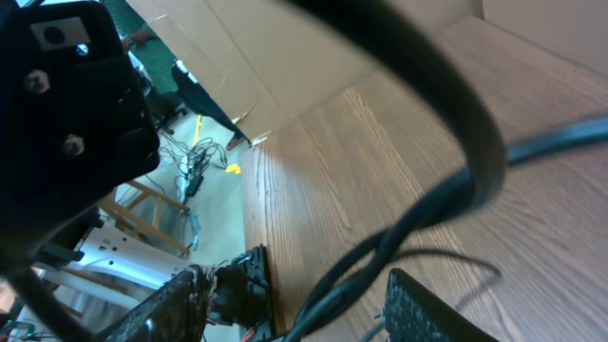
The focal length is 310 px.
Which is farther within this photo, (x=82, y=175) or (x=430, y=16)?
(x=430, y=16)

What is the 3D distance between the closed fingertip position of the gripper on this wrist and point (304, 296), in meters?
0.544

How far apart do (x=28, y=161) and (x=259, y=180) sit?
2.618 feet

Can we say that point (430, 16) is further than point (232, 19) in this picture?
Yes

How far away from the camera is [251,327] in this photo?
570 mm

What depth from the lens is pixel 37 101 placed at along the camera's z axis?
9.4cm

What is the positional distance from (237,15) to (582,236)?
0.806 meters

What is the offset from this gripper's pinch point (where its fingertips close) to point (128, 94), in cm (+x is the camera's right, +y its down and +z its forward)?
(-7.0, -6.5, 2.9)

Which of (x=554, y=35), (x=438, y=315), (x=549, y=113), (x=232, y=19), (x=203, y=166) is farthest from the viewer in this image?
(x=203, y=166)

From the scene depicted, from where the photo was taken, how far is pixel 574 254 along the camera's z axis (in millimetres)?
425

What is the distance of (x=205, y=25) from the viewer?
2.507 ft

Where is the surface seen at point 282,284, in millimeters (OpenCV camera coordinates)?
(-39, 238, 638)

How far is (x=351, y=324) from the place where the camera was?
1.697 ft

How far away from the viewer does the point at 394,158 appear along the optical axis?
2.265 ft

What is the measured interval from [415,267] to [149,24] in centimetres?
79.3

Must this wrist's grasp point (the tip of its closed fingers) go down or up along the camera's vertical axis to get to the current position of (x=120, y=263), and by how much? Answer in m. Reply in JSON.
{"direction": "down", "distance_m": 0.097}

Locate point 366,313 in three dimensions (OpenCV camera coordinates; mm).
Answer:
(109, 243, 516)

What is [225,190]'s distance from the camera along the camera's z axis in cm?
242.0

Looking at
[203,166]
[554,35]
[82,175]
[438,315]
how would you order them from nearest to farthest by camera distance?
1. [438,315]
2. [82,175]
3. [554,35]
4. [203,166]

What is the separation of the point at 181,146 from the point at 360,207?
2.899 metres

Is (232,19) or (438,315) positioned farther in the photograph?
(232,19)

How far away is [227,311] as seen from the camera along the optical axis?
19.62 inches

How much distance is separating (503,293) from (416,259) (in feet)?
0.431

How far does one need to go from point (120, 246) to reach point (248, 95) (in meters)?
0.584

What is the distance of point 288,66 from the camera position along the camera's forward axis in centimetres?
87.8

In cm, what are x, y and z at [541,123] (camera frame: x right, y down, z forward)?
(44.4, -8.6, 56.4)

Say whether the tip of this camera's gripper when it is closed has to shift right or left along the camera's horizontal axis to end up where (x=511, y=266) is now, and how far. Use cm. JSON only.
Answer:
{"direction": "right", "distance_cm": 31.2}
